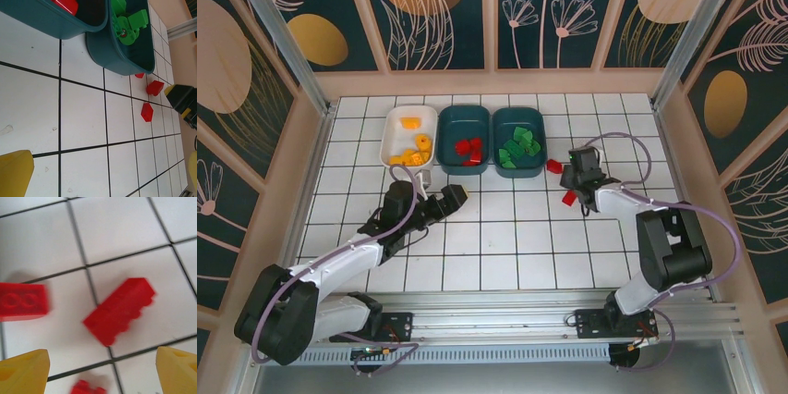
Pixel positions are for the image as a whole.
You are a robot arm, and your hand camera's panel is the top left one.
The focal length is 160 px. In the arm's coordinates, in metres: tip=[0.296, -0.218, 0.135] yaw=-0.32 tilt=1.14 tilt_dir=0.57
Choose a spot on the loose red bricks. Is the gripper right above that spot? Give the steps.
Loose red bricks: at (147, 111)
Going straight down, the gripper lands at: (12, 155)
Offset right in the image ≈ 0.299 m
Offset up in the image ≈ 0.103 m
Image right, in the arm's axes = (cos(yaw), sin(yaw)) = (cos(-0.32), sin(-0.32)) = (0.949, -0.315)
Image up, in the arm's axes = (-sin(yaw), cos(yaw)) = (0.315, 0.949)
Move = offset right · image right + offset up · image up = 0.299 · (0.949, -0.315) + 0.103 · (0.315, 0.949) = (0.316, 0.004) m
New position = tip + move = (0.296, -0.218) + (0.316, 0.004) = (0.612, -0.214) m
Length of the move = √(0.316² + 0.004²) = 0.316 m
Lined up (within 0.02 m)? 0.316 ≥ 0.02, so no
